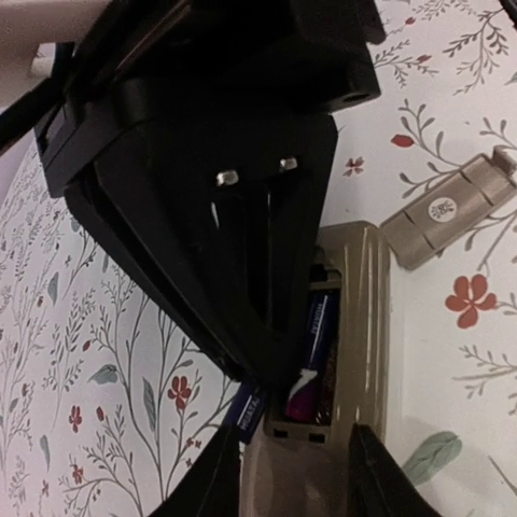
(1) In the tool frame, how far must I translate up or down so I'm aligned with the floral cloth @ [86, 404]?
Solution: down: 7.6 cm
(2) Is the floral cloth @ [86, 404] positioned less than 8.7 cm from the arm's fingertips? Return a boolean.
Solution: false
